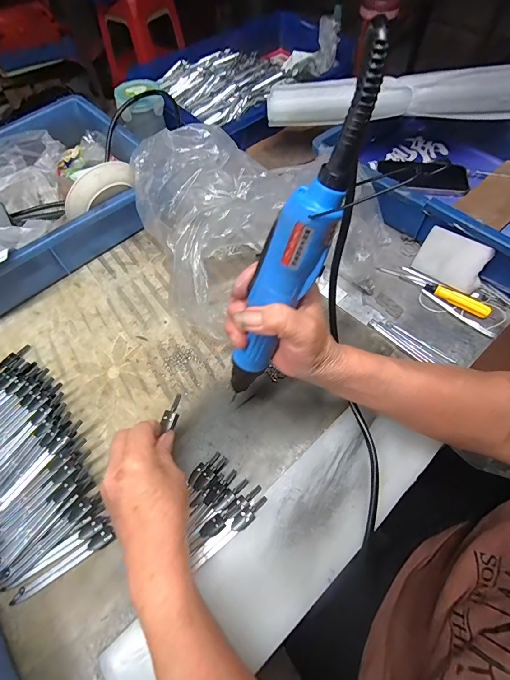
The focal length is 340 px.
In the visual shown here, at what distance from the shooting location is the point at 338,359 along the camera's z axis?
0.283 m

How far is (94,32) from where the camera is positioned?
62.23 inches

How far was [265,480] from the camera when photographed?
13.87 inches

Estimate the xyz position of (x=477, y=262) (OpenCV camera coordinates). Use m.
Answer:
(0.275, -0.096, 0.422)

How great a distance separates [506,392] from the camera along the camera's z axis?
282mm

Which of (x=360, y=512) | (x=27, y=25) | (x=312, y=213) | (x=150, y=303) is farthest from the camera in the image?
(x=27, y=25)

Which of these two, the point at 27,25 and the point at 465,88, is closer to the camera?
the point at 465,88

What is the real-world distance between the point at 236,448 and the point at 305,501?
3.53 inches

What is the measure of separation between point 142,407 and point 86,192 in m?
0.288

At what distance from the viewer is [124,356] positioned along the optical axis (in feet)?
1.442

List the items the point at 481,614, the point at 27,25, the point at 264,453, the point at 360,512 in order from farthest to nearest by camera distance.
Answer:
the point at 27,25, the point at 264,453, the point at 360,512, the point at 481,614

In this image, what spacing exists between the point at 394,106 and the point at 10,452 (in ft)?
2.242

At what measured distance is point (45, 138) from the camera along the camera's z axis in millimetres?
515

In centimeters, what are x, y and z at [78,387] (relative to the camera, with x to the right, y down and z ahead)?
(-21.6, 5.8, 41.8)

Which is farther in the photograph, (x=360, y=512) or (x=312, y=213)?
(x=360, y=512)

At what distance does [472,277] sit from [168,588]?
1.517ft

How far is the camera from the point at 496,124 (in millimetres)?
513

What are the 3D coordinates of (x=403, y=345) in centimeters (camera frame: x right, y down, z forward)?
(18.3, 0.6, 42.1)

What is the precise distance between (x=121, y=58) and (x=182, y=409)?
6.678 ft

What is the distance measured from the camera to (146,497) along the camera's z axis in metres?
0.257

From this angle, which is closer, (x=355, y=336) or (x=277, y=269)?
(x=277, y=269)

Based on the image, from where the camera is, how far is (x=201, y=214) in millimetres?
423

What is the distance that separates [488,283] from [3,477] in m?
0.619
